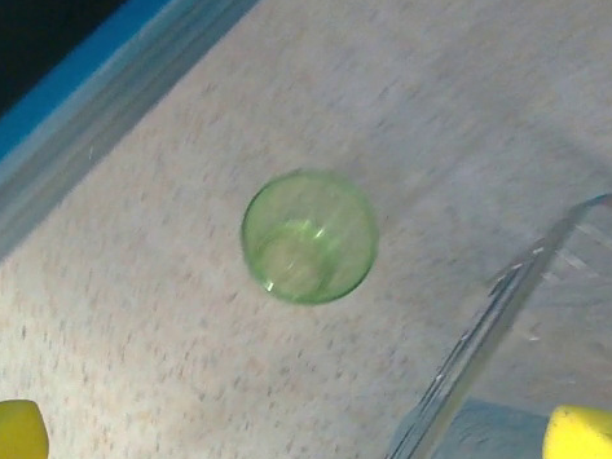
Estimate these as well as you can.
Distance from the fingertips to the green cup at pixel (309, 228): 26 cm.
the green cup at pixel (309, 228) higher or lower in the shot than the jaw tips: Higher.
